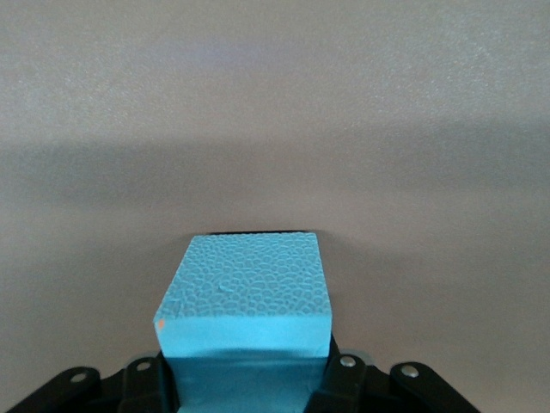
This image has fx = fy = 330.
Q: the depth at the light blue block at pixel (x=247, y=296) (metres)? Round it.
A: 0.12
Q: the depth at the point at (x=430, y=307) (metres)? Round it.
A: 0.17
Q: the depth at the point at (x=320, y=142) (metres)? Round it.
A: 0.16
Q: the depth at the point at (x=33, y=45) (metres)? Round it.
A: 0.15
Q: the depth at the point at (x=363, y=32) (metres)? Round it.
A: 0.14
Q: the depth at the point at (x=444, y=360) (metres)? Round it.
A: 0.18
